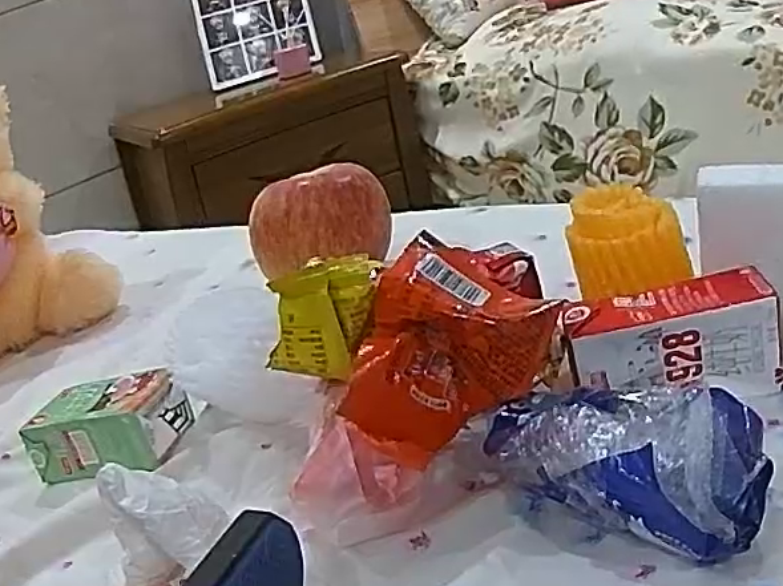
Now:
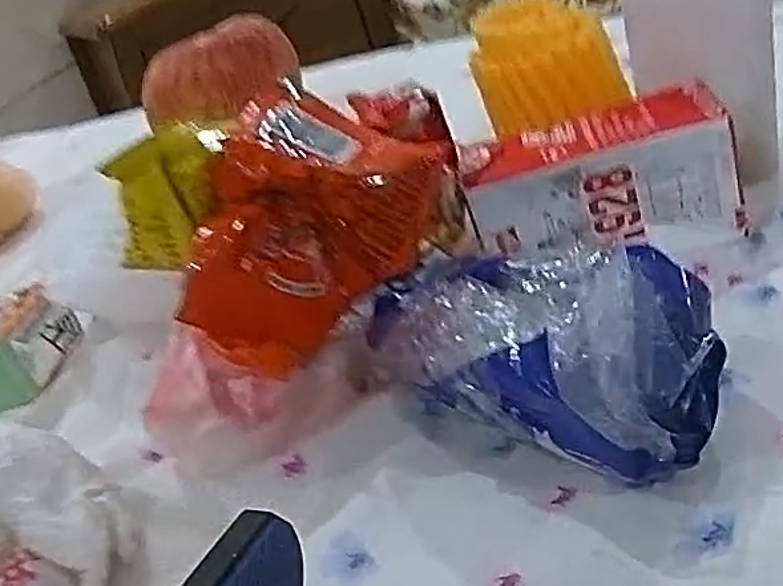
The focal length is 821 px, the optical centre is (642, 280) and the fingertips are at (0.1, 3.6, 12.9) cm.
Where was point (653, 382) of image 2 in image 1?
[721, 487]
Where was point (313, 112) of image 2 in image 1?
[452, 263]
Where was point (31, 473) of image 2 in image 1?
[198, 521]
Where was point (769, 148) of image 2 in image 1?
out of view
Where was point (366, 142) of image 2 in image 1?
[495, 293]
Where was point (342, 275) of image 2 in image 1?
[467, 396]
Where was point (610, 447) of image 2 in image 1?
[692, 529]
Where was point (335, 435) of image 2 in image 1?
[453, 520]
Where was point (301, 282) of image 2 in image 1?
[434, 397]
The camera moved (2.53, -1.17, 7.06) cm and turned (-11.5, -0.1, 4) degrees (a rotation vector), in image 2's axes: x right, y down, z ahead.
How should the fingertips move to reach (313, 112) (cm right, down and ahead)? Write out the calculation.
Same point in image 1: (452, 263)
Lens distortion: too large to triangulate
Depth ≈ 24.2 cm
Right of the camera ≈ -10.5 cm
Down from the camera ≈ -5.4 cm
From the fingertips = (right, down, depth) - fingertips = (-10.5, -5.4, 24.2) - (0.1, 3.6, 12.9) = (-10.6, -9.0, 11.3) cm
Would closing now pinch that exact spot? no
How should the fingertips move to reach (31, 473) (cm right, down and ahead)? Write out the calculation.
Same point in image 1: (198, 521)
Lens distortion: too large to triangulate
Depth ≈ 17.3 cm
Right of the camera ≈ -16.7 cm
Down from the camera ≈ 5.3 cm
From the fingertips = (right, down, depth) - fingertips = (-16.7, 5.3, 17.3) - (0.1, 3.6, 12.9) = (-16.8, 1.7, 4.4) cm
Would closing now pinch that exact spot? no
